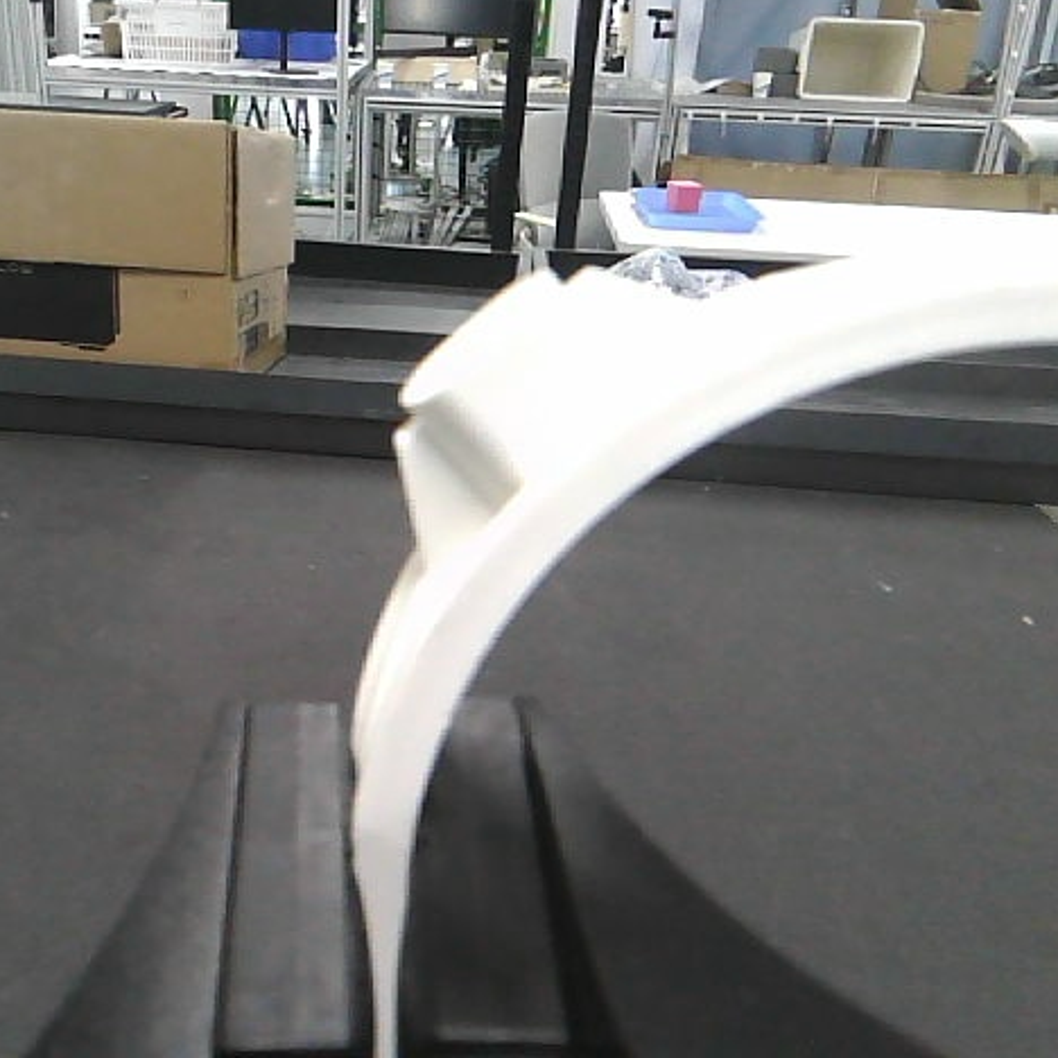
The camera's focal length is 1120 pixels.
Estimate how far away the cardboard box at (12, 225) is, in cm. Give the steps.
Real size ≈ 21.6 cm
Edge pixels: (4, 352), (20, 110)
Size in pixels = √((20 − 4)² + (352 − 110)²) = 243 px
Depth = focal length × real size / size in pixels = 1120 × 21.6 / 243 = 99.6 cm
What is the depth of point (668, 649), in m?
0.75
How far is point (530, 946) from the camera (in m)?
0.08
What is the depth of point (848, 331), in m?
0.08
